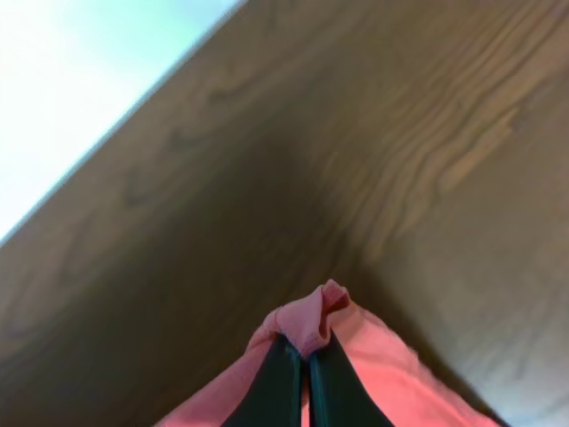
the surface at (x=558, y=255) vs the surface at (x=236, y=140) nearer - the surface at (x=558, y=255)
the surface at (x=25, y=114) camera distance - 0.387 m
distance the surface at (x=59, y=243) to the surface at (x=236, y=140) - 0.274 m
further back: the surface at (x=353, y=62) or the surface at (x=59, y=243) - the surface at (x=59, y=243)
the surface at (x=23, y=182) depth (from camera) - 0.462 m
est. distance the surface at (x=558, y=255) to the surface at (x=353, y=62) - 0.301 m
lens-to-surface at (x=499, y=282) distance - 0.377 m
